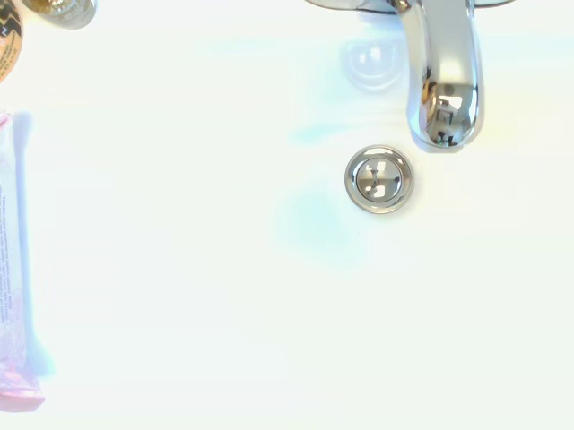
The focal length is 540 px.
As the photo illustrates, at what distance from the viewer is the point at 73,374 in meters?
0.443

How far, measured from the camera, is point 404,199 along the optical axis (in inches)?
17.08

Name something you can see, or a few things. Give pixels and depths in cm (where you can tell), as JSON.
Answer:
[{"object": "spout", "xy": [441, 85]}, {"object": "drain", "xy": [378, 179], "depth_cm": 43.5}]

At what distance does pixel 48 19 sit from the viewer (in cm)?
45.2

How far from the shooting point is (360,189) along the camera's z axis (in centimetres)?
43.6

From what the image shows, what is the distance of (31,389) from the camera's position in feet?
1.445

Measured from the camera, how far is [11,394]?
1.448ft

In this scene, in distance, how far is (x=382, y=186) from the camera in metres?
0.434

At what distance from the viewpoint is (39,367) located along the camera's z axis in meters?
0.444
